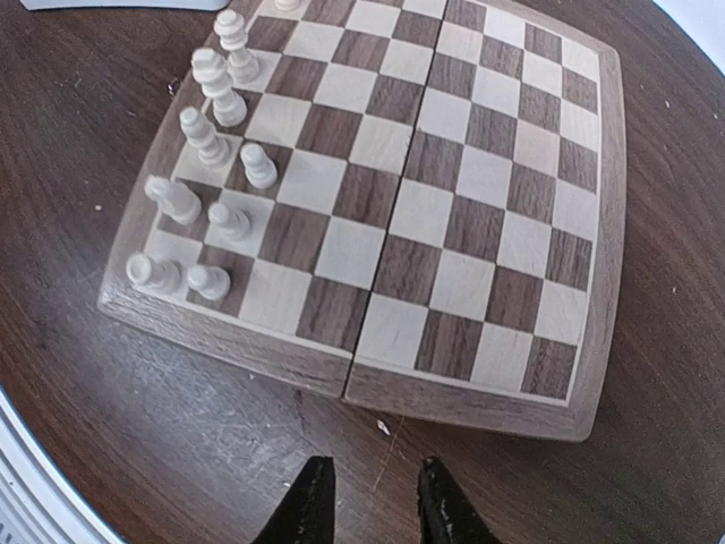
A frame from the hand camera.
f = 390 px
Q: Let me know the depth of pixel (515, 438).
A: Relative to the camera, pixel (515, 438) sits at a depth of 8.0 inches.
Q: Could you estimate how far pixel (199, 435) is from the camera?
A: The range from the camera to pixel (199, 435) is 7.5 inches.
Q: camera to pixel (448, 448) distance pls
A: The distance from the camera to pixel (448, 448) is 7.8 inches.
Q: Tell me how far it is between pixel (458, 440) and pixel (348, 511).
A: Straight-line distance, pixel (458, 440) to pixel (348, 511): 3.0 inches.
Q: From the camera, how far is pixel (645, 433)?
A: The camera sees pixel (645, 433) at a depth of 8.2 inches.
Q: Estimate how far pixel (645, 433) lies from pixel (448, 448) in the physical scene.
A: Straight-line distance, pixel (448, 448) to pixel (645, 433): 6.0 inches.
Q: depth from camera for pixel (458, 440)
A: By my estimate, pixel (458, 440) is 7.9 inches from the camera.
